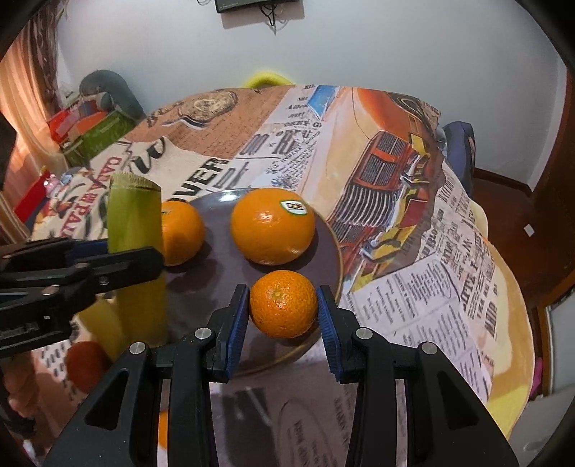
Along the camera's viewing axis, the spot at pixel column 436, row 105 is 840 millimetres out.
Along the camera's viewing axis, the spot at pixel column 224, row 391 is 125 millimetres out.
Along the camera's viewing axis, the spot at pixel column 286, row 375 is 131 millimetres out.
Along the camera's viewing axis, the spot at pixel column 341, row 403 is 114 millimetres out.
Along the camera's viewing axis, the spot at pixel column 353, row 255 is 186 millimetres out.
